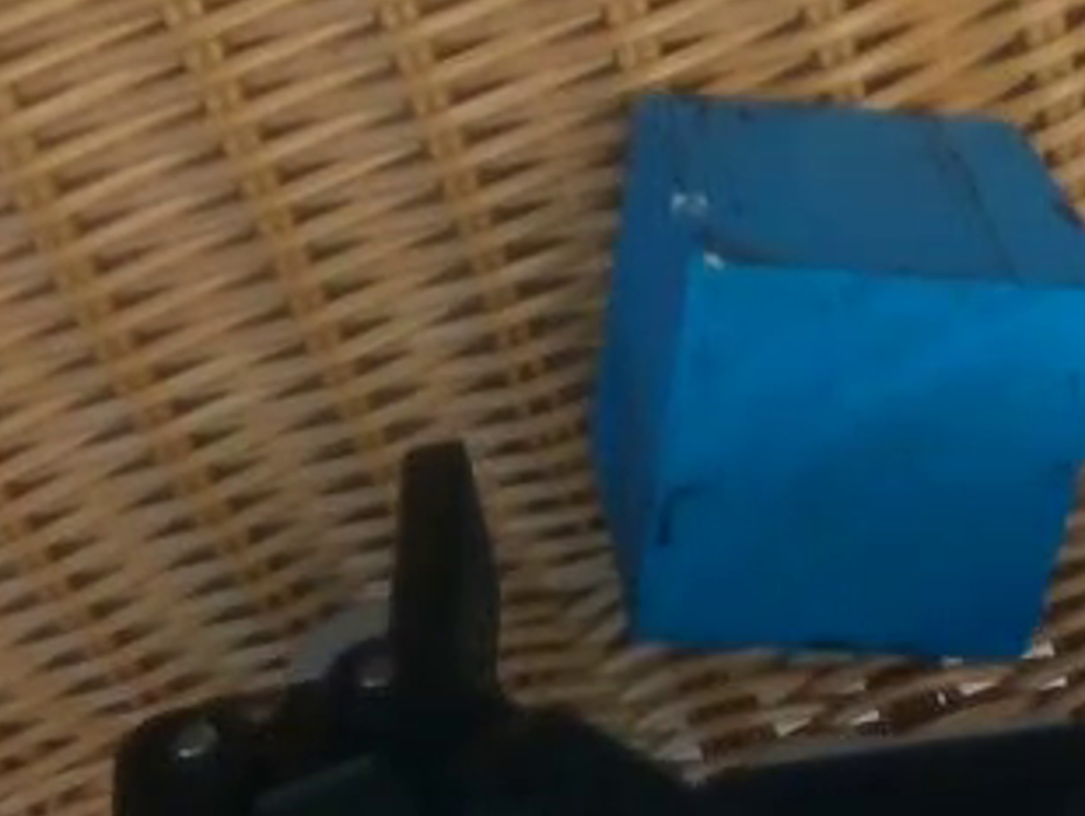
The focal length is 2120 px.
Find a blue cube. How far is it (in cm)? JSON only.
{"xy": [869, 313], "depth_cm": 23.2}
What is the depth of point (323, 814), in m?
0.17
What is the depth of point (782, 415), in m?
0.24
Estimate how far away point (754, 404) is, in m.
0.24
